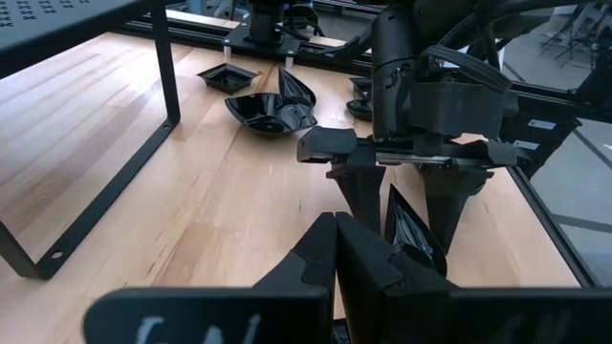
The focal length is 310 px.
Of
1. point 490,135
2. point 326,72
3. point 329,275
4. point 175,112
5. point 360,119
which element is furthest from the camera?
point 326,72

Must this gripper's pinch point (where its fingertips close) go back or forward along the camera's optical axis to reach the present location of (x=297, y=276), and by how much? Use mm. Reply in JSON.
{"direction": "back", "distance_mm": 47}

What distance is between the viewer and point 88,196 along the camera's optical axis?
26.0 cm

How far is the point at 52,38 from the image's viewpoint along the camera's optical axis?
0.172 m

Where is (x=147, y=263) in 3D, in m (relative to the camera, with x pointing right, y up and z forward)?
(-0.116, -0.064, 0.223)

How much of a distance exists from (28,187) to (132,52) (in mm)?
315

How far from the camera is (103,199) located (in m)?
0.260

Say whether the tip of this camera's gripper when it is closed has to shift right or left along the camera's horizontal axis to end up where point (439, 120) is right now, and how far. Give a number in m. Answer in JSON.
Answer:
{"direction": "right", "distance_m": 0.073}

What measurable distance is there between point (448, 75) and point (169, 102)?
0.939 feet

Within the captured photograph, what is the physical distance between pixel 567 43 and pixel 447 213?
4943 mm

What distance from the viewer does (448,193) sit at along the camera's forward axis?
25.3 centimetres

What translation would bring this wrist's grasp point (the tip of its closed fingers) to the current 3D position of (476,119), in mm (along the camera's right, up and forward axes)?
(95, 54, 83)

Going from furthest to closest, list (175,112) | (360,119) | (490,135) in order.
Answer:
(360,119) > (175,112) > (490,135)

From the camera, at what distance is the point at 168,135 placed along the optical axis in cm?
34.1

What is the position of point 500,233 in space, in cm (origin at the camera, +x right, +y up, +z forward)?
(18.7, -5.7, 29.9)

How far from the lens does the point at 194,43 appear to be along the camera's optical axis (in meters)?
0.545

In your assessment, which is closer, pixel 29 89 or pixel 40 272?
pixel 40 272

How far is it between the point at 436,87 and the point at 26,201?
323 mm

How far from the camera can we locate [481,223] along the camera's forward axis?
0.306 meters

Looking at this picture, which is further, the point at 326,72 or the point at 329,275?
the point at 326,72

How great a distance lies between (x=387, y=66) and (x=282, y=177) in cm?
14.4

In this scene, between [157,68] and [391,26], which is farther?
[157,68]

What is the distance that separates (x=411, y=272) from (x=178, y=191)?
0.844 ft

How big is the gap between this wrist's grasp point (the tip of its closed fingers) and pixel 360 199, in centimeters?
12.2

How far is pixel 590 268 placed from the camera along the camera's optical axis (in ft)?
0.908

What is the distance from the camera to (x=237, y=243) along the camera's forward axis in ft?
0.811

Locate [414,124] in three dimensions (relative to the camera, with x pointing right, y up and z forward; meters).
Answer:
(0.076, 0.036, 0.220)
